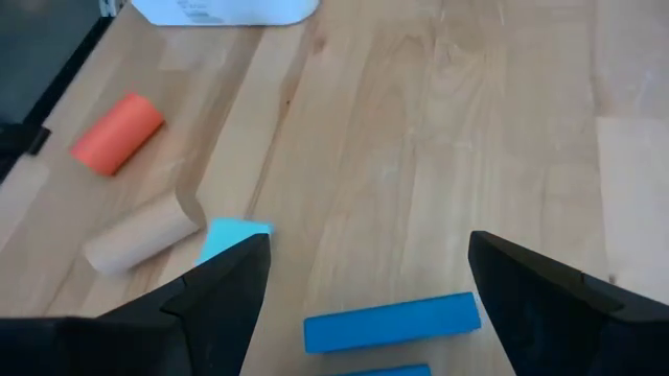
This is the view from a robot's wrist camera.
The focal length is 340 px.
the blue bar major axis length: 3.0 inches.
the blue bar depth from viewpoint: 5.8 inches.
the blue bar real width: 0.6 inches.
